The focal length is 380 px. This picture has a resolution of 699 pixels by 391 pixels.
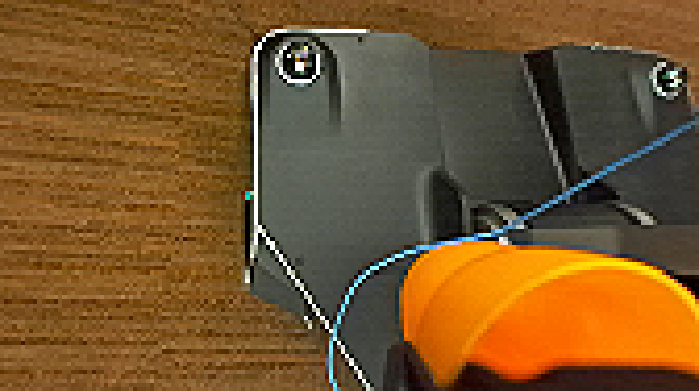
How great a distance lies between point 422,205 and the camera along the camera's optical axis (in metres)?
0.441

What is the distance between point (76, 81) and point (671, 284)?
778 millimetres

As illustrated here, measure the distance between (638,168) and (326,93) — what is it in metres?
0.450

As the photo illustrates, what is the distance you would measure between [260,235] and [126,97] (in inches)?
14.48

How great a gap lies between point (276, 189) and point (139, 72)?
0.352 m

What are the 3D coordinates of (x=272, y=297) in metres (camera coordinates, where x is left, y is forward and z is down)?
(0.086, 0.424, 0.115)

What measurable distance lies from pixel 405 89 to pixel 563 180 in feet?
0.854

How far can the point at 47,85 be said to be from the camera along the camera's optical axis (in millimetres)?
624

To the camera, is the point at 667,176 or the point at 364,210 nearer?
the point at 364,210

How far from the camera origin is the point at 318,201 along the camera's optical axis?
42.2cm

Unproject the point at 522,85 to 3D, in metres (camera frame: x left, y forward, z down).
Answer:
(-0.261, 0.569, -0.167)

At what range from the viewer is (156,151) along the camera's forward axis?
56.2cm

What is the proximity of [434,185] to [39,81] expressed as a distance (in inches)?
26.06

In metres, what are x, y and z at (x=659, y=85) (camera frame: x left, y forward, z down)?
(-0.462, 0.561, -0.165)

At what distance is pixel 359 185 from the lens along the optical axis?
0.435 m

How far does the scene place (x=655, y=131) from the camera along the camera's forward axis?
550 millimetres

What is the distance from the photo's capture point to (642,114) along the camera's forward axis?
1.807 ft

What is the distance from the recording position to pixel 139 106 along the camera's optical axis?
578 millimetres

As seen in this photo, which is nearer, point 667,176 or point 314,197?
point 314,197

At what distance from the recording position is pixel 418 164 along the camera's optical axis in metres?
0.456

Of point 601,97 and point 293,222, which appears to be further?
point 601,97
